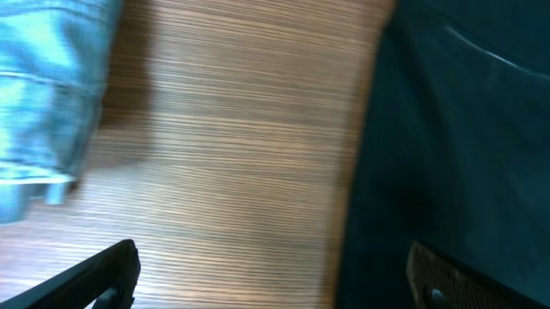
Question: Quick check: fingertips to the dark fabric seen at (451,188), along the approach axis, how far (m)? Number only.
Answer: 0.127

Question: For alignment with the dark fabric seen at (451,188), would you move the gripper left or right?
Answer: right

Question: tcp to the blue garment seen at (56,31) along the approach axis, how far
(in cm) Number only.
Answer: 6.6

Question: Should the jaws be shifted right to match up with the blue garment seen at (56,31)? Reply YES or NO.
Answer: NO

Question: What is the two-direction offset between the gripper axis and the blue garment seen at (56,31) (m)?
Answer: left 0.099, then up 0.068

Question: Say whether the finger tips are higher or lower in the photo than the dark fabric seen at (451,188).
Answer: lower

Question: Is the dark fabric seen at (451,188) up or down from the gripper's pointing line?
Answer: down

